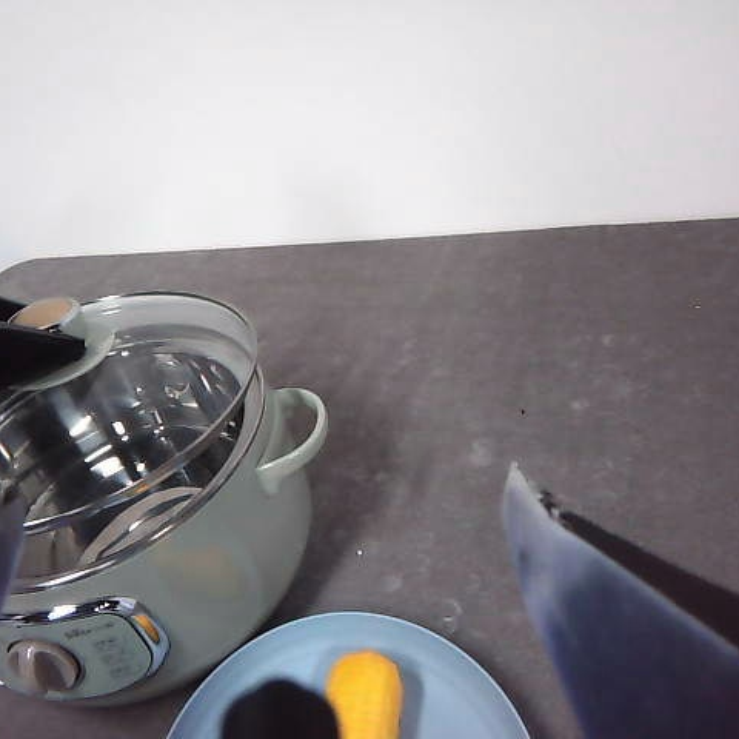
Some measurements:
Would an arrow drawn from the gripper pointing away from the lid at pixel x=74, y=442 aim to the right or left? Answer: right
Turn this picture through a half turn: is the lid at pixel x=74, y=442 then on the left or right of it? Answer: right
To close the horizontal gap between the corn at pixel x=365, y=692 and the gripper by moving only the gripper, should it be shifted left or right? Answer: right
